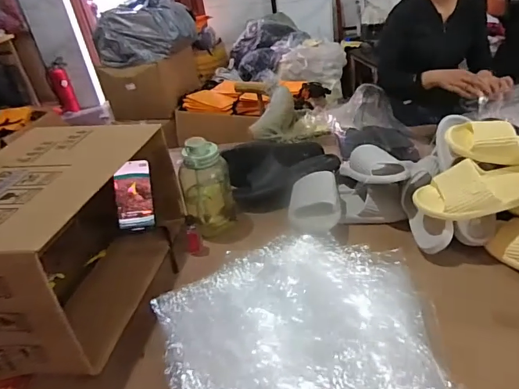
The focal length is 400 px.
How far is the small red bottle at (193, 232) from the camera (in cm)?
84.5
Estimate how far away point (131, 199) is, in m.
0.868
